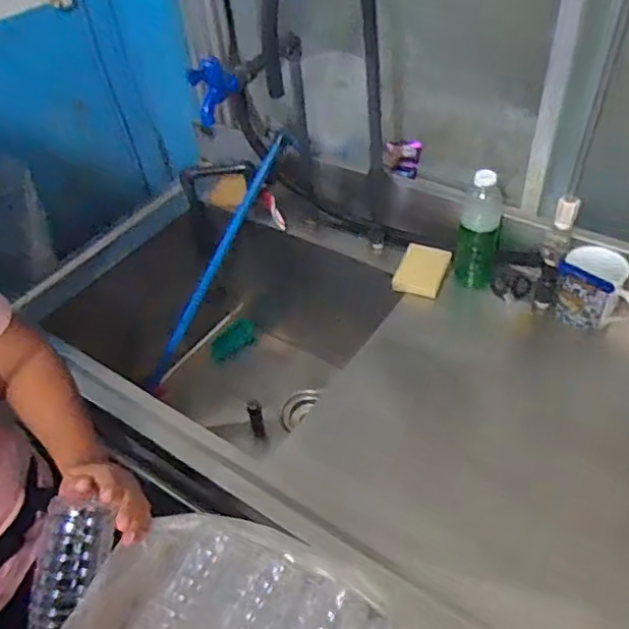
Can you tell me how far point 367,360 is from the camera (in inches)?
37.21

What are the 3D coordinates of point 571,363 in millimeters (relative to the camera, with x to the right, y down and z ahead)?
(402, 77, 940)

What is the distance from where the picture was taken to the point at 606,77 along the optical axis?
0.870 metres

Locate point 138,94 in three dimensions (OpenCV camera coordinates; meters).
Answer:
(-0.377, -0.474, 1.291)

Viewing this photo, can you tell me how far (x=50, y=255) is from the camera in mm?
1233

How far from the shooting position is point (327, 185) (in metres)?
1.136

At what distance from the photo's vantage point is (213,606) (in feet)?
1.823

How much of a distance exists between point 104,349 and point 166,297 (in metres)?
0.163

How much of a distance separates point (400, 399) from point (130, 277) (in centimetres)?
60.7

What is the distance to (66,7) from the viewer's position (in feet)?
3.592

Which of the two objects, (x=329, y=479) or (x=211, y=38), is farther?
(x=211, y=38)

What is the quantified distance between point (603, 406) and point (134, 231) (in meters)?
0.898

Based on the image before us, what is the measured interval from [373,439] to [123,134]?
2.724 feet

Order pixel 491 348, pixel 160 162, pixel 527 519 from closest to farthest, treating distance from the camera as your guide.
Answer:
pixel 527 519
pixel 491 348
pixel 160 162

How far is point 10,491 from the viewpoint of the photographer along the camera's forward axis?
0.752m

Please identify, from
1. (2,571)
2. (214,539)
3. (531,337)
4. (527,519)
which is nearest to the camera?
(214,539)

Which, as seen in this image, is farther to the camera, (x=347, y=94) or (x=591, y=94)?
(x=347, y=94)

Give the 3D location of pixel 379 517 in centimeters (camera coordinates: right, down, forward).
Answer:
(9.4, 29.6, 87.6)

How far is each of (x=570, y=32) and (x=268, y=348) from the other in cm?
88.3

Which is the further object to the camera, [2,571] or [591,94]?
[591,94]

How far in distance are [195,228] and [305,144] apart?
0.300m

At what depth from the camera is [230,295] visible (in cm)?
141.2

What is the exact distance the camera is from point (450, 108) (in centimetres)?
110.4
